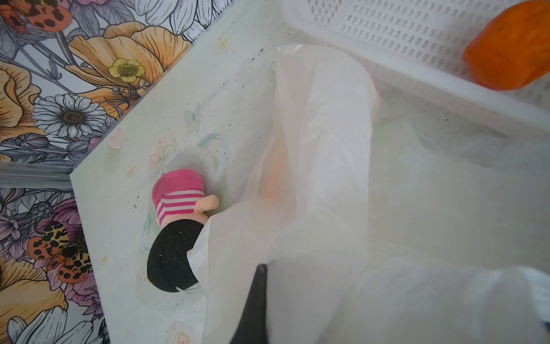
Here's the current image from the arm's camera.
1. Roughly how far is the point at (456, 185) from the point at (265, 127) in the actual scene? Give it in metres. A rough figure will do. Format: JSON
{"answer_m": 0.27}
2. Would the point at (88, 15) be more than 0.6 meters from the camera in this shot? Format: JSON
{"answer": false}
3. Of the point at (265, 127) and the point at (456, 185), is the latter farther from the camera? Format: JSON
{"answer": false}
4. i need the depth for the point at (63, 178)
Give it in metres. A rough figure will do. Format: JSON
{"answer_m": 0.53}
